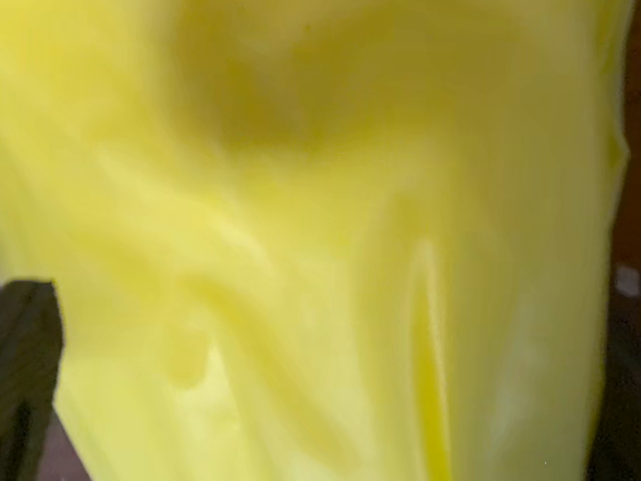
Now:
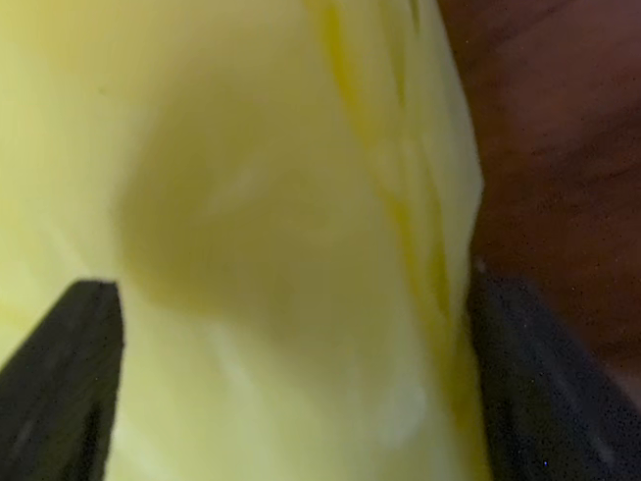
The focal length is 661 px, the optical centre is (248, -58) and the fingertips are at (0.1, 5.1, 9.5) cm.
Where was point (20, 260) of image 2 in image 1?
[205, 181]
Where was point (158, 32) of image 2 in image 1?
out of view
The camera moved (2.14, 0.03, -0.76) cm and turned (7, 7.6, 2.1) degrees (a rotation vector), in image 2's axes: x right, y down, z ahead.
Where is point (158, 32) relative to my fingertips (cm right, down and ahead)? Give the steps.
Same point in image 1: out of view, so can't triangulate
Estimated depth ≈ 9.8 cm
Right of the camera = (x - centre x) × depth / focal length = (158 - 248) × 9.8 / 661 = -1.3 cm
Down from the camera = (y - centre y) × depth / focal length = (32 - (-58)) × 9.8 / 661 = 1.3 cm
From the fingertips = (right, down, depth) - fingertips = (-1.3, 1.3, 9.8) - (0.1, 5.1, 9.5) = (-1.4, -3.8, 0.3) cm
Would closing now pinch that exact spot? no
